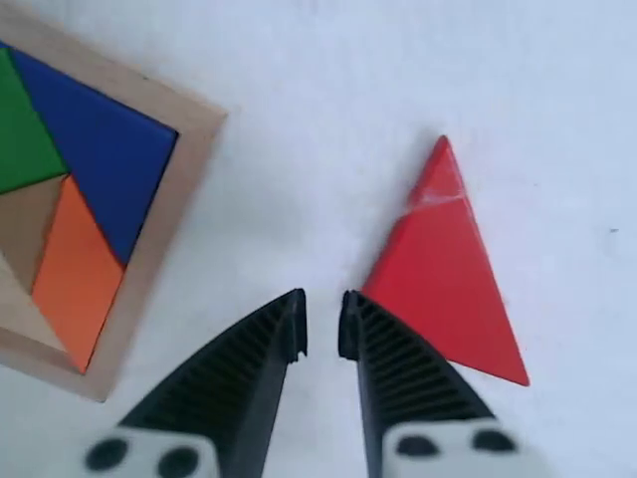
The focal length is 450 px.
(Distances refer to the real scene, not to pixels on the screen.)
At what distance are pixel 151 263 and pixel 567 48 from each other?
13.6 centimetres

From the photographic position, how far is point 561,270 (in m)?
0.145

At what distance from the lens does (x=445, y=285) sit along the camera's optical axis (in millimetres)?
146

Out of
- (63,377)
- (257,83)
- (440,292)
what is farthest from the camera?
(63,377)

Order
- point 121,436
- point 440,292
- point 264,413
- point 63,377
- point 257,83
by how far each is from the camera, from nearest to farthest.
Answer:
point 121,436 < point 264,413 < point 257,83 < point 440,292 < point 63,377

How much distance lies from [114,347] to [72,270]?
1.34 inches

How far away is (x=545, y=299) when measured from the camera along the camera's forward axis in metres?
0.150

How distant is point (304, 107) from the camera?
12.6 centimetres

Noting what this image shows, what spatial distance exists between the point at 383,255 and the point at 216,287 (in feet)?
0.191

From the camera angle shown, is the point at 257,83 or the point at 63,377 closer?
the point at 257,83

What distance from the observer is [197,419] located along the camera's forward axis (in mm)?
83

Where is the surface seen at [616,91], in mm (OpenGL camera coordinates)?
(77, 40, -120)

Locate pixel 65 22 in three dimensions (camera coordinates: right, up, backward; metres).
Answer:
(-0.070, 0.058, -0.120)

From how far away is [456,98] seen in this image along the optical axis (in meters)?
0.123

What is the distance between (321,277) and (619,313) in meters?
0.101

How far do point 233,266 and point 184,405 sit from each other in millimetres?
68

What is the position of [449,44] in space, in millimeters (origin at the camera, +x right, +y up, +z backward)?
(31, 51, -117)

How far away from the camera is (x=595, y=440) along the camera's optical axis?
178 mm

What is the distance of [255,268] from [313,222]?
0.026 metres

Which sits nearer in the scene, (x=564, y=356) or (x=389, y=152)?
(x=389, y=152)

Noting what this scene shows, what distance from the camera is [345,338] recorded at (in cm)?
11.5

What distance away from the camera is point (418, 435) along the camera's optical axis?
7.7 centimetres

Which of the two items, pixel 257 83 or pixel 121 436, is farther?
pixel 257 83
